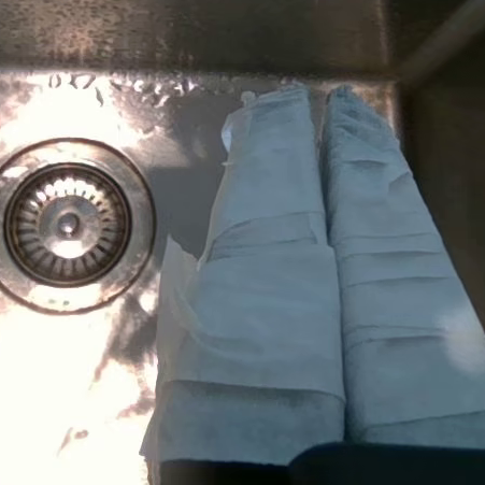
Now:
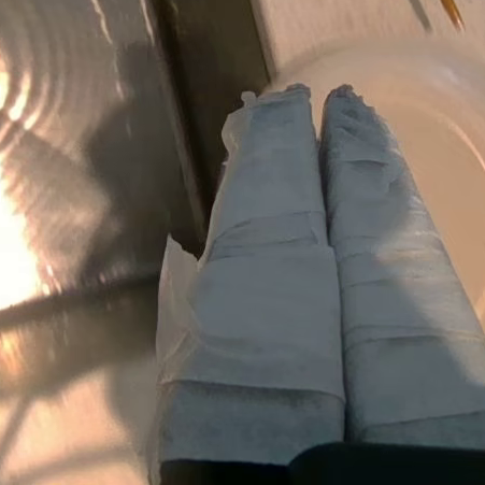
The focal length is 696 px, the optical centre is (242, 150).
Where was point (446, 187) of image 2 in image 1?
out of view
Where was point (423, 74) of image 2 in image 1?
out of view
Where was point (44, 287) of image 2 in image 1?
out of view
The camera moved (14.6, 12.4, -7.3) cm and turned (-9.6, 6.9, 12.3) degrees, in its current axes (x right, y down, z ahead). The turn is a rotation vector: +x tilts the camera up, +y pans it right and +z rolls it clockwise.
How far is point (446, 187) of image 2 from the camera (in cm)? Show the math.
Same point in image 1: out of view, so can't triangulate
Estimated depth ≈ 39.1 cm
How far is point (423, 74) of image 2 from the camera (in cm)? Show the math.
Same point in image 1: out of view, so can't triangulate
Estimated depth ≈ 38.3 cm
